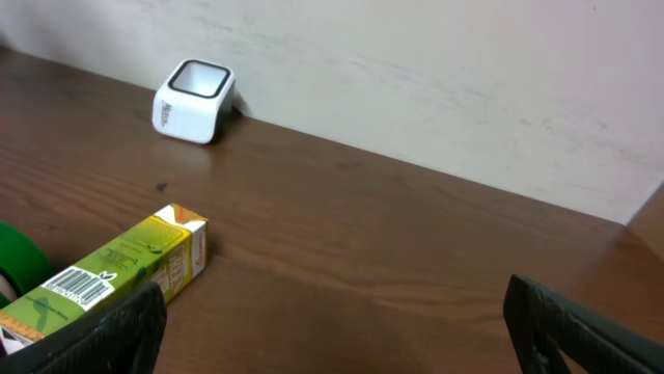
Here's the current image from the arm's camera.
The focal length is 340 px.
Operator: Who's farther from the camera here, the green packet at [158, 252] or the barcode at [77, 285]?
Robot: My answer is the green packet.
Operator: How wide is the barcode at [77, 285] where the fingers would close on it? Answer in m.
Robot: About 0.018 meters across.
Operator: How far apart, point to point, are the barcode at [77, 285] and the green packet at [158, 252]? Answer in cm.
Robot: ~4.8 centimeters
